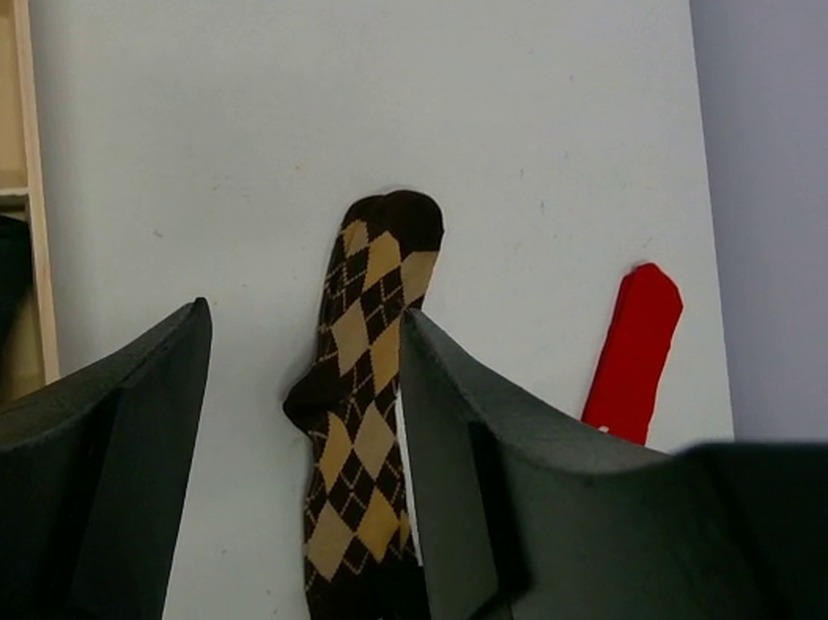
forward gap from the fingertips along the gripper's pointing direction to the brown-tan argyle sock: 3.9 centimeters
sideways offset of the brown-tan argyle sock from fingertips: 2.5 centimeters to the right
